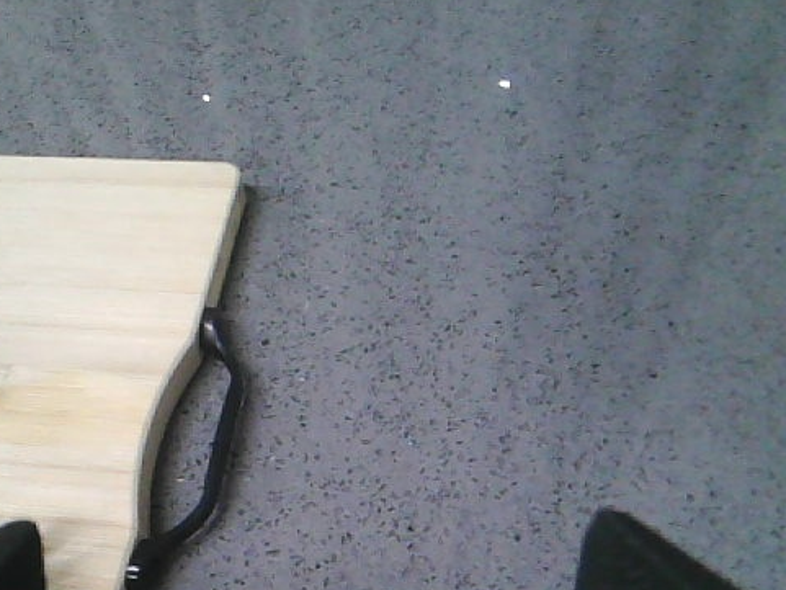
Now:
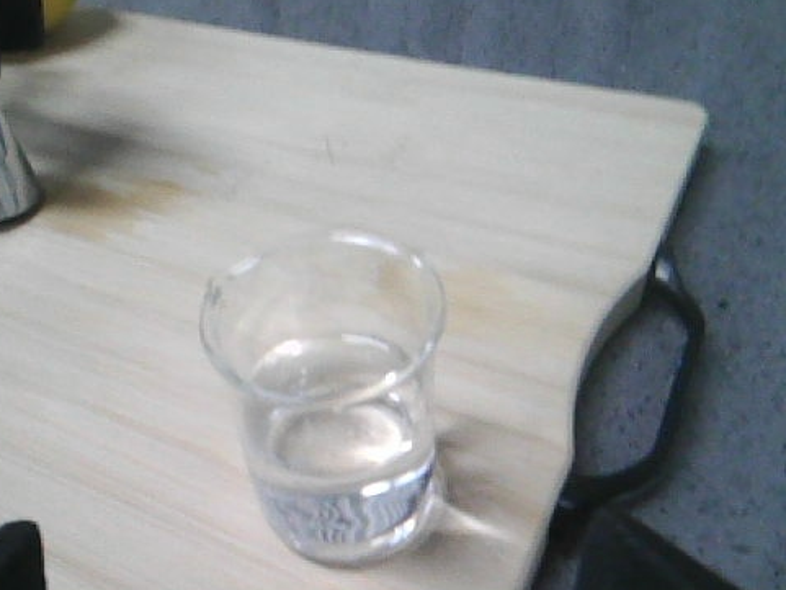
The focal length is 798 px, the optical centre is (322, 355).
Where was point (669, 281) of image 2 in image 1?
[215, 341]
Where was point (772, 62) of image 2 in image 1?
[305, 88]
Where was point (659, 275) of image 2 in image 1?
[207, 337]
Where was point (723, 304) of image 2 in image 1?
[265, 342]
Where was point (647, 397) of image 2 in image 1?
[209, 444]
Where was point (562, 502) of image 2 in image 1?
[131, 568]
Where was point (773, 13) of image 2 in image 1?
[307, 33]
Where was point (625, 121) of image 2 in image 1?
[173, 192]
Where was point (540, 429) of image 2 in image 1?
[111, 513]
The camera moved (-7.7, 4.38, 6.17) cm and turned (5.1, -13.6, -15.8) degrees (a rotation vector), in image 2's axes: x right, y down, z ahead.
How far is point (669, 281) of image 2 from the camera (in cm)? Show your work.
Match in image 1: (215, 341)
Lens distortion: small
Corrected for the turn = (215, 341) rotated by (-5.1, 13.6, 15.8) degrees = (401, 409)
Parallax in x = 401 - 669 = -268 px
Pixels from centre = 401 - 322 = 79 px
Depth = (focal length × move right - pixels from centre × move ahead) / parallax = (798 × (-7.7) - 79 × 6.17) / (-268) = (-6144.6 - 487.43) / (-268) = -6632.03 / (-268) = 24.7 cm
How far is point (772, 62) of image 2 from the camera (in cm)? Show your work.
Match in image 1: (305, 88)
Lens distortion: small
Corrected for the turn = (305, 88) rotated by (-5.1, 13.6, 15.8) degrees = (558, 188)
Parallax in x = 558 - 772 = -214 px
Pixels from centre = 558 - 322 = 236 px
Depth = (focal length × move right - pixels from centre × move ahead) / parallax = (798 × (-7.7) - 236 × 6.17) / (-214) = (-6144.6 - 1456.12) / (-214) = -7600.72 / (-214) = 35.5 cm
